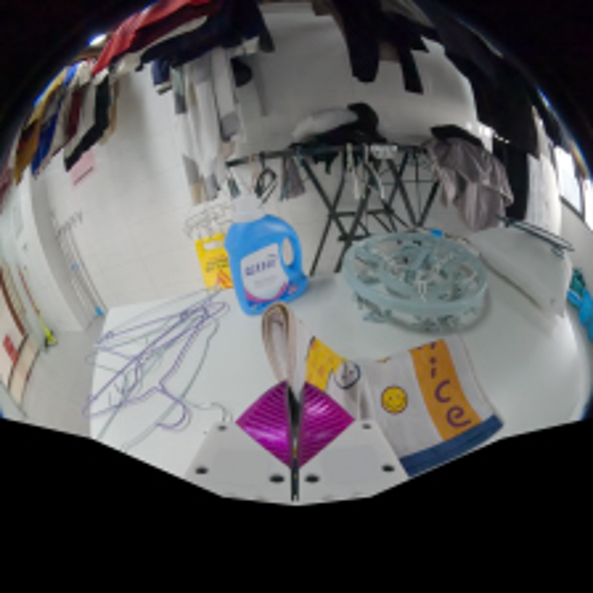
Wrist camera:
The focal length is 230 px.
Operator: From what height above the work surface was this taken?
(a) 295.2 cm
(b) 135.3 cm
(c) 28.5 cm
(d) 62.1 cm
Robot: c
